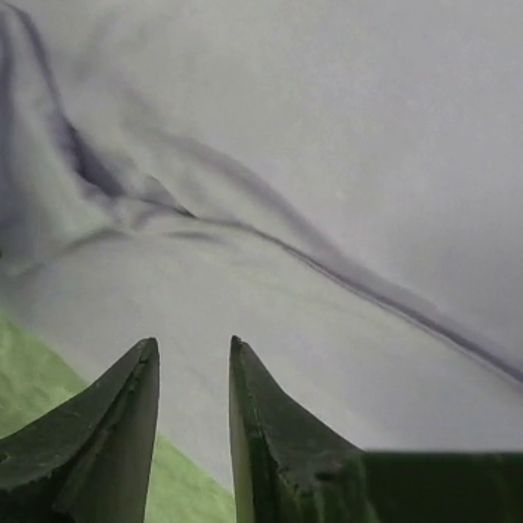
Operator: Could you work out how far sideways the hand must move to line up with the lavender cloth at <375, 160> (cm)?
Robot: 5.9 cm to the right
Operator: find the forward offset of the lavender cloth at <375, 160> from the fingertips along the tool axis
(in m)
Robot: 0.075 m
